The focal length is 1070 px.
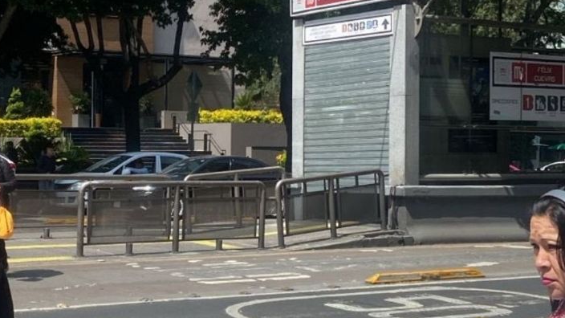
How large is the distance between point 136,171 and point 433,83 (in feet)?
29.5

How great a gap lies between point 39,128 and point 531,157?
22720 mm

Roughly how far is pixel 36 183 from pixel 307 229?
4995mm

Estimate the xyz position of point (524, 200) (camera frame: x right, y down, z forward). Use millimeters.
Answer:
(4487, 766, 19976)

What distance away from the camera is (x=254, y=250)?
17.4 metres

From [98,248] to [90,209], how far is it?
1.44m

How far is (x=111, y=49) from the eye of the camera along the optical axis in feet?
147

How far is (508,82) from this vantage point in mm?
20077

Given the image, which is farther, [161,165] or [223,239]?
[161,165]

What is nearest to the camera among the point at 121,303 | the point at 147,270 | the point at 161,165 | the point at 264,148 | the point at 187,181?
the point at 121,303

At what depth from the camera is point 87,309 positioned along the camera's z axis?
1110 cm

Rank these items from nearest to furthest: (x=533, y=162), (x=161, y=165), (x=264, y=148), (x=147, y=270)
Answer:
1. (x=147, y=270)
2. (x=533, y=162)
3. (x=161, y=165)
4. (x=264, y=148)

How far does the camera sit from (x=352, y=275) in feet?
47.3

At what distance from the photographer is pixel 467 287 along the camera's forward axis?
13.4 metres

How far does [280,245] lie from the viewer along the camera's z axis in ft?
57.5

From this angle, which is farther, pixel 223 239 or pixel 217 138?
pixel 217 138

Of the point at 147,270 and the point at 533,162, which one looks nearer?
the point at 147,270

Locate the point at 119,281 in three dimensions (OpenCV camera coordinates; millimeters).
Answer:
(-2029, 1521, 13274)

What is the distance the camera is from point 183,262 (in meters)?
15.4

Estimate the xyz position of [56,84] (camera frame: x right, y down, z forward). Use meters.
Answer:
(-9.75, -3.20, 45.98)

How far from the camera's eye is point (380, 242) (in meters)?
18.1

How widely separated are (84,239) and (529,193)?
840 cm

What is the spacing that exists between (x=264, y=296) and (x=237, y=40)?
18.0 m
